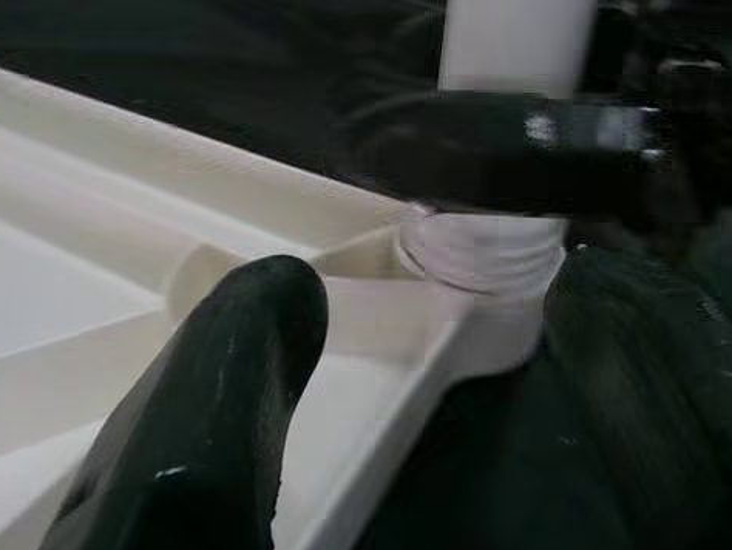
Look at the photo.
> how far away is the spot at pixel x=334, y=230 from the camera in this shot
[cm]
22.7 centimetres.
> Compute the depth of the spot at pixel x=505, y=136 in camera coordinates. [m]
0.119 metres.
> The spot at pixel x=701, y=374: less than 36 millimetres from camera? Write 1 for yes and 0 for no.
0
